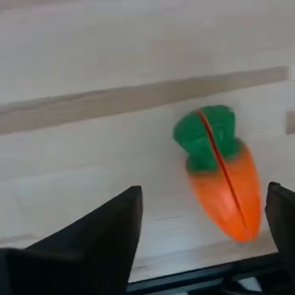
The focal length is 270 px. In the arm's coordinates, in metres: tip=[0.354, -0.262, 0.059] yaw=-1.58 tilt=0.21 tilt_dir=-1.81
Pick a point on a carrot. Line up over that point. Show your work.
Carrot: at (220, 174)
Going straight down, the gripper lands at: (174, 144)
Offset right in the image ≈ 0.017 m
Offset up in the image ≈ -0.005 m
Image right, in the arm's axes = (cos(yaw), sin(yaw)) = (cos(-1.58), sin(-1.58)) = (-0.009, -1.000)
Image up, in the arm's axes = (-sin(yaw), cos(yaw)) = (1.000, -0.009)
Move = offset right × image right + offset up × image up = 0.017 × (-0.009, -1.000) + (-0.005) × (1.000, -0.009) = (-0.005, -0.017) m
New position = tip + move = (0.354, -0.262) + (-0.005, -0.017) = (0.349, -0.279) m
Length of the move = √((-0.005)² + (-0.017)²) = 0.018 m
Lined up before the move (within 0.02 m)? 0.018 < 0.02, so yes
